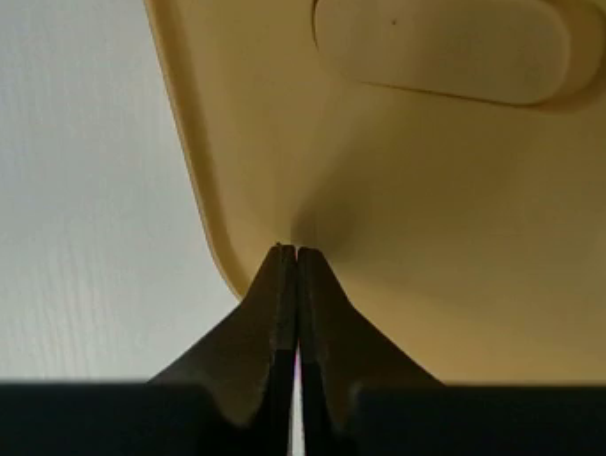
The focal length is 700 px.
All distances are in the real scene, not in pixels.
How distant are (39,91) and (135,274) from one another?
0.219 ft

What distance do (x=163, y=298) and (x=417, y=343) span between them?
10.4 cm

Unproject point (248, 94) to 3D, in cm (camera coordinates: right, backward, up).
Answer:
(-1.1, -13.4, 2.6)

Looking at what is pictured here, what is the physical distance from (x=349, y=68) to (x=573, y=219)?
0.164 feet

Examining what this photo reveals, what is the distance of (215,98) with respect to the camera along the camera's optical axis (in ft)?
0.447

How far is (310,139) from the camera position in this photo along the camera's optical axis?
135mm

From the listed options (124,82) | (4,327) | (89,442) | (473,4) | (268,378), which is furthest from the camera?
(4,327)

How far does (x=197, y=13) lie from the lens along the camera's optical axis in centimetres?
12.7

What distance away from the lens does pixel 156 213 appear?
215 millimetres

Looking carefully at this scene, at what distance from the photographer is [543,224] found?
0.131m

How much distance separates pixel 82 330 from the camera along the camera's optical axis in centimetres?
25.2

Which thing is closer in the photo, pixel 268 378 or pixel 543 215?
pixel 268 378

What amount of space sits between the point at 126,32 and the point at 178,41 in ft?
0.198

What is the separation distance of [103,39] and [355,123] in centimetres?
9.2

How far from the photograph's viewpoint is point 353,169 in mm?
135

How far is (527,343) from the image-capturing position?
15.0cm

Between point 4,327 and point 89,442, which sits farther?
point 4,327

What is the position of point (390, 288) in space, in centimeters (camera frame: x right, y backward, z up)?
(1.9, -15.1, -1.3)

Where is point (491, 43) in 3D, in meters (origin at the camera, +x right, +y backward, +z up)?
(0.031, -0.113, 0.031)

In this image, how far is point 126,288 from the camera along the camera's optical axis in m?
0.236

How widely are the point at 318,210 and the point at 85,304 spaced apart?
131 millimetres

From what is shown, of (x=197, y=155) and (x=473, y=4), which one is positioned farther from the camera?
(x=197, y=155)

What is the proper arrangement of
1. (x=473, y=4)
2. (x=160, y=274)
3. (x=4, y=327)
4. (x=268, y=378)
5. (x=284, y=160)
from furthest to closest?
(x=4, y=327) > (x=160, y=274) > (x=284, y=160) > (x=473, y=4) > (x=268, y=378)
